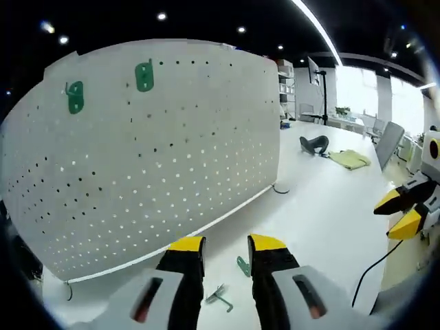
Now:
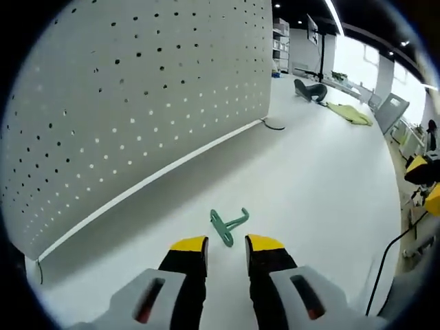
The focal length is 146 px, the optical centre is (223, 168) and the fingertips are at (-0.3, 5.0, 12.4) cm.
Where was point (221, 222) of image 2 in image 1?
[245, 263]
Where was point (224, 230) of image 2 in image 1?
[246, 268]
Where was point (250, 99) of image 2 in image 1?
[261, 165]
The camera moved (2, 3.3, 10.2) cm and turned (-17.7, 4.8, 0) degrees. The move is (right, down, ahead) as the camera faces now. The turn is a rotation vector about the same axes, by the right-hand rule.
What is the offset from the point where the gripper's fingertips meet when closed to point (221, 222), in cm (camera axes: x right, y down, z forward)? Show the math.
Same point in image 1: (245, 263)
Lens distortion: too large to triangulate
Depth by eye ≈ 15.1 cm
Right of the camera ≈ -0.2 cm
Down from the camera ≈ 5.9 cm
From the fingertips = (right, down, depth) - fingertips = (-0.2, 5.9, 15.1) - (-0.3, 5.0, 12.4) = (0.1, 0.9, 2.7) cm
If I closed now, would that point be between the fingertips? no
